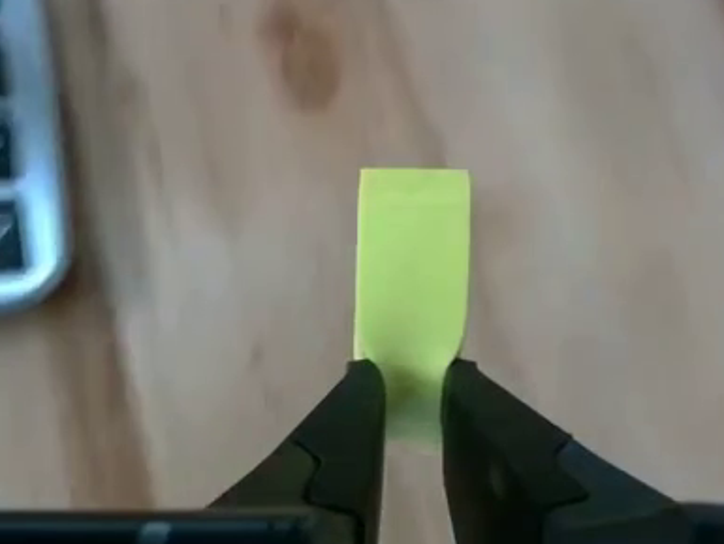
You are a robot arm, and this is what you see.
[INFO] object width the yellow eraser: 1.9 cm
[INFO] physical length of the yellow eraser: 4.2 cm
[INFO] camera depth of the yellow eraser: 10.3 cm
